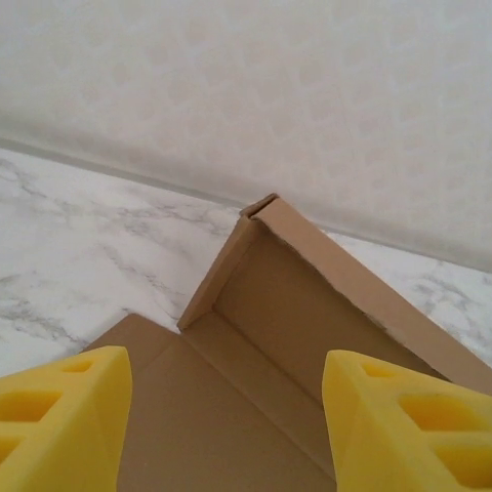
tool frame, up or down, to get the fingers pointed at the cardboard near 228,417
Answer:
down
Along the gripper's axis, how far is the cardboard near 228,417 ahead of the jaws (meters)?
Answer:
0.171 m
